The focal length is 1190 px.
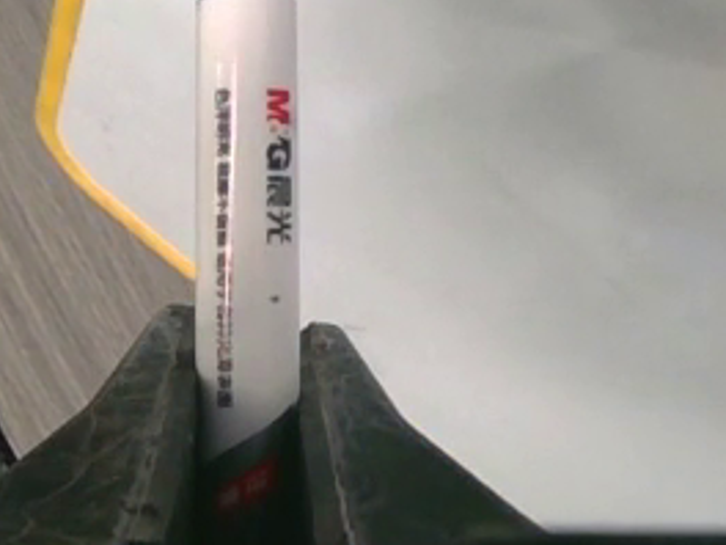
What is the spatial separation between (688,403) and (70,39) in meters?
0.15

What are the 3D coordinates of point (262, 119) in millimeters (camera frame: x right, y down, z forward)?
(-10, -15, 115)

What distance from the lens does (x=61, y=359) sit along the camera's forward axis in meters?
0.36

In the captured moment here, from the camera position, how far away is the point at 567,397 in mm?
275

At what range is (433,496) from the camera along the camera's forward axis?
0.09 meters

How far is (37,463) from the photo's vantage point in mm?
95

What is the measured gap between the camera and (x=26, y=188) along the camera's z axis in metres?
0.35

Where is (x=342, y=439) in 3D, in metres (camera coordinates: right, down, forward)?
(-0.002, 0.014, 0.102)

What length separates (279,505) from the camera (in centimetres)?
11.2

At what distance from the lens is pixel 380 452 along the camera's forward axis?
0.10 m

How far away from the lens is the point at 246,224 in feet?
0.38

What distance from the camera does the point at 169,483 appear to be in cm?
9.4

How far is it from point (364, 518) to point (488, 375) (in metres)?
0.20

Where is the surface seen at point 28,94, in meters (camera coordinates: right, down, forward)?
(-0.098, -0.052, 0.339)
